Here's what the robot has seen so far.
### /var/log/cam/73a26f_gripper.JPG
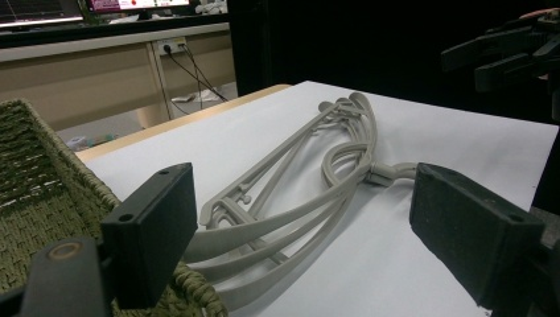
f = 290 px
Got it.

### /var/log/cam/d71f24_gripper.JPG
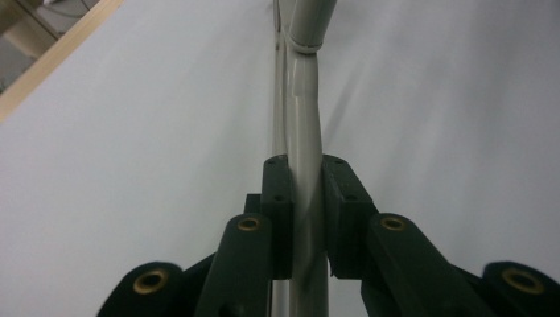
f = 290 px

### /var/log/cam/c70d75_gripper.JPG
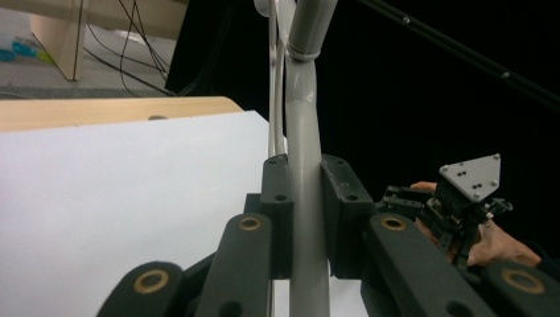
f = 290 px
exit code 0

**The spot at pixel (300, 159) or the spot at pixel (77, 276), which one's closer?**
The spot at pixel (300, 159).

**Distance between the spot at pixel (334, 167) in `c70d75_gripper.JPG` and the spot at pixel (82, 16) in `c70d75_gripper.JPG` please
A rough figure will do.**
About 160cm.

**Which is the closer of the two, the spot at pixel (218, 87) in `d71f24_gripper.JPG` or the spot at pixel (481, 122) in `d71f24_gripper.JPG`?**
The spot at pixel (481, 122) in `d71f24_gripper.JPG`.

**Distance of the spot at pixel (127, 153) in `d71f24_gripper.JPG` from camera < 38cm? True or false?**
True.

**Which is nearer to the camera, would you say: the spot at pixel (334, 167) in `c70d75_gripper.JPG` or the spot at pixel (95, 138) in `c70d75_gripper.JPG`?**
The spot at pixel (334, 167) in `c70d75_gripper.JPG`.

